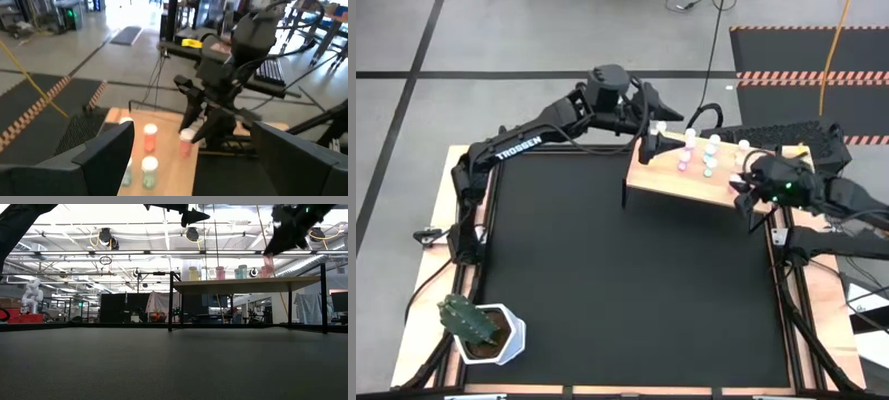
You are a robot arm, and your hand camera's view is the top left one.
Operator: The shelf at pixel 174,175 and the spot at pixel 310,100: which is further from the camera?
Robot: The spot at pixel 310,100.
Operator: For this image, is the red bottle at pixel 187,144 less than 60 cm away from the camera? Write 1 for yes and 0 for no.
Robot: 1
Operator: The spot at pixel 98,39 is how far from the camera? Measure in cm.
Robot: 364.1 cm.
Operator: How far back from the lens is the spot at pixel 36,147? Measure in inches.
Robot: 56.2 in.
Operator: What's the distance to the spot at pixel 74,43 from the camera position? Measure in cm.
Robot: 332.4 cm.
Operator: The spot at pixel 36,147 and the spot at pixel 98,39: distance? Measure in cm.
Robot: 280.4 cm.
